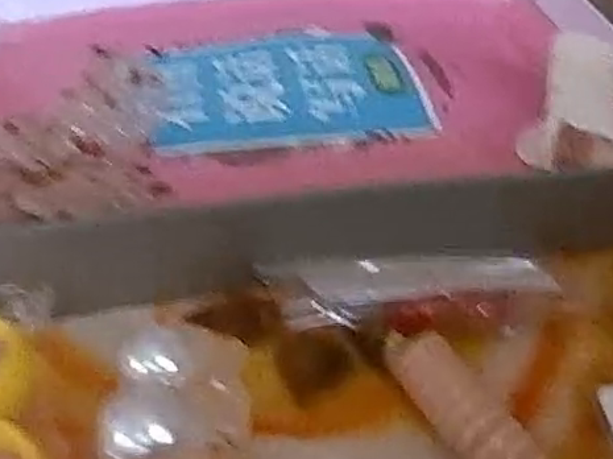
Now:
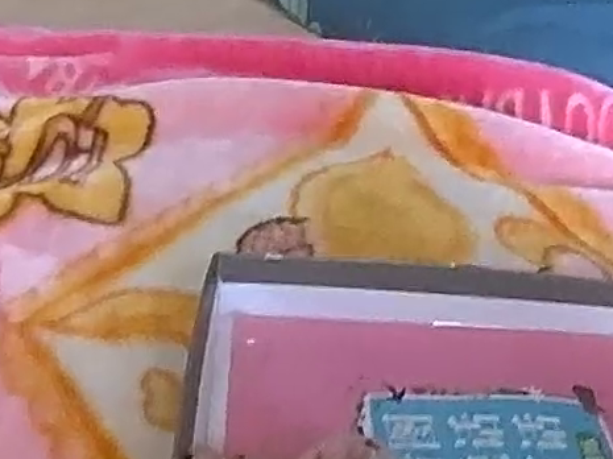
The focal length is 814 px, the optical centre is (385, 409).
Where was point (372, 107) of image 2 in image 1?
out of view
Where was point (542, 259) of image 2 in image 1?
out of view
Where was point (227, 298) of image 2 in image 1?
out of view
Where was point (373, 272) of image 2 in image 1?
out of view
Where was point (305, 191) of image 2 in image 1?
out of view
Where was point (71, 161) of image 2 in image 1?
out of view
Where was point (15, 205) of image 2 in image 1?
out of view
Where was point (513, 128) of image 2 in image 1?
out of view
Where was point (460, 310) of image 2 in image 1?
out of view
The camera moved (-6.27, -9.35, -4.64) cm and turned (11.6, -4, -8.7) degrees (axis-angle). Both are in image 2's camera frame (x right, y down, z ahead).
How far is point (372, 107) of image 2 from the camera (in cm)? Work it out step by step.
Match in image 1: out of view, so can't triangulate
Depth ≈ 61.3 cm
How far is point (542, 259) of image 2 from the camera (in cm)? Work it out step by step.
Match in image 1: out of view, so can't triangulate
Depth ≈ 52.8 cm
